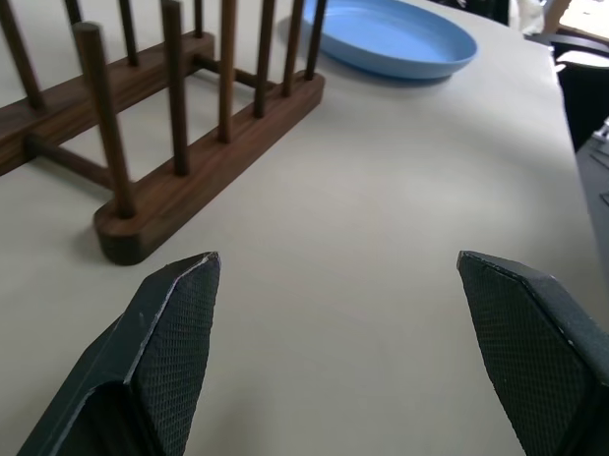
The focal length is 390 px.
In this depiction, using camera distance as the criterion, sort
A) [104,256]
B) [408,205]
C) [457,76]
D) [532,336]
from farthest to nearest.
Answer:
1. [457,76]
2. [408,205]
3. [104,256]
4. [532,336]

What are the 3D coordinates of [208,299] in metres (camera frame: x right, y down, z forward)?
(-0.024, 0.018, 0.095)

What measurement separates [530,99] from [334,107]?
23.5 cm

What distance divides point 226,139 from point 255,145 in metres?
0.02

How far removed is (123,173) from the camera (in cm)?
15.6

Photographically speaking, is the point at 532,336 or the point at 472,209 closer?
the point at 532,336

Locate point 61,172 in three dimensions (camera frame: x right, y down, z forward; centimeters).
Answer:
(-12.9, -3.0, 20.4)

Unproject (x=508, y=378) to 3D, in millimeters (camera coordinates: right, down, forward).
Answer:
(42, 31, 79)

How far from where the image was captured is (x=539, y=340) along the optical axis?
0.224 ft

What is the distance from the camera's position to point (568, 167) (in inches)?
12.36

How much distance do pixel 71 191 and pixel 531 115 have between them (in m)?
0.39

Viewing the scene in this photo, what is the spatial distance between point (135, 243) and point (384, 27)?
16.79 inches

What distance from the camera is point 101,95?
13.3cm

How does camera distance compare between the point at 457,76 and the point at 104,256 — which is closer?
the point at 104,256

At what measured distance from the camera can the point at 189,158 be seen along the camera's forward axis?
19.3 cm

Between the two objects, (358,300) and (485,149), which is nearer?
(358,300)

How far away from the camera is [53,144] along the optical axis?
0.668 feet

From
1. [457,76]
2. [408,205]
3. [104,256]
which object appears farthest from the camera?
[457,76]

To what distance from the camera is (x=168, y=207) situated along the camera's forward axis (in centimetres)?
18.2

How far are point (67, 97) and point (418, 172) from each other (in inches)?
8.77

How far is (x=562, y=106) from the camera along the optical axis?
0.41 m

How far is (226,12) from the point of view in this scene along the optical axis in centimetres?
17.3

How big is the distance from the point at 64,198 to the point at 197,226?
0.07 meters
